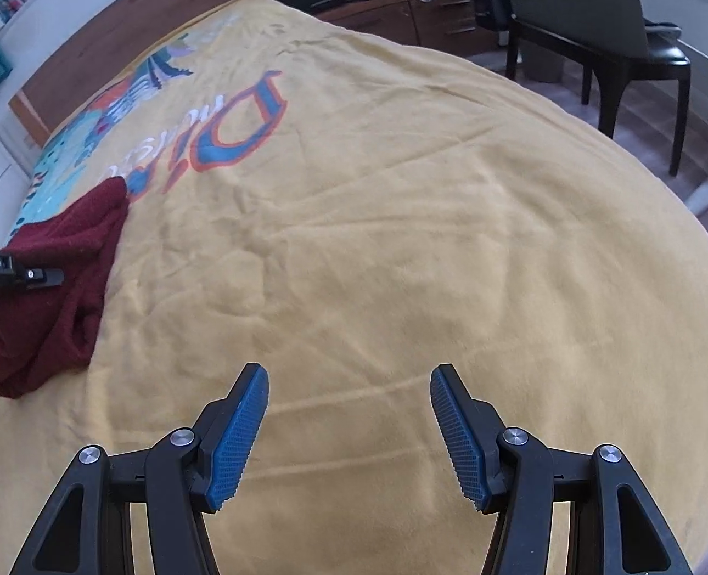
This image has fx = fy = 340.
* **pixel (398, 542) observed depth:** 11.2 cm
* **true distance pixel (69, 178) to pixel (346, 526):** 95.6 cm
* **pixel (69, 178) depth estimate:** 61.2 cm
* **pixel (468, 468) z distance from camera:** 7.3 cm
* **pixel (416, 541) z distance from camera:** 11.0 cm
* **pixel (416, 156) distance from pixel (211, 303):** 17.6 cm
